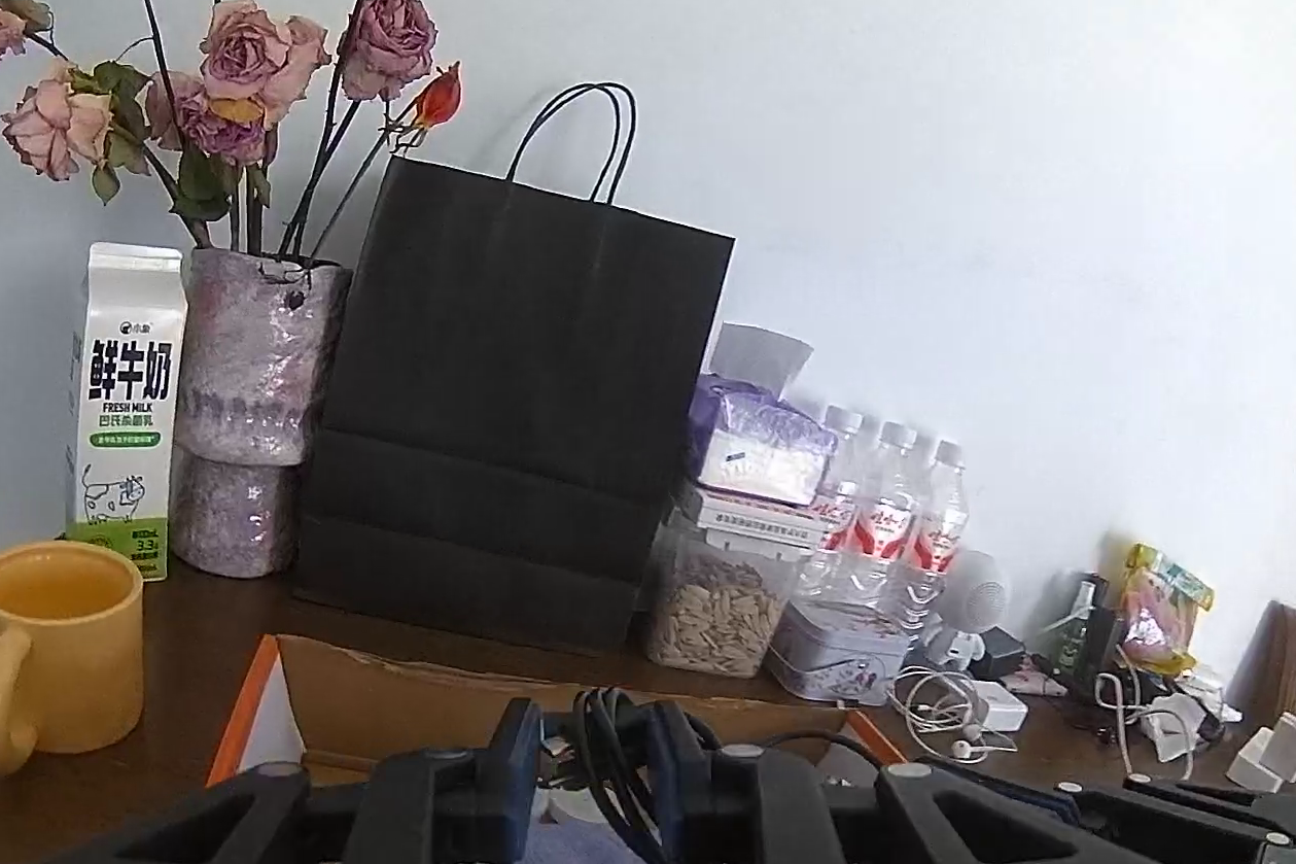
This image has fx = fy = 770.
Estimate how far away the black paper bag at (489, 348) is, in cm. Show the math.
True span ≈ 24.6 cm
Edges: (345, 313), (689, 397)
Span in pixels = sqrt((689 - 345)^2 + (397 - 313)^2) = 354 px
Depth = focal length * true span / span in pixels = 770 * 24.6 / 354 = 53.5 cm
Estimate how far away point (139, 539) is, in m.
0.470
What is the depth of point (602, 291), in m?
0.513
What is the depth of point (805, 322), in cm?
64.1
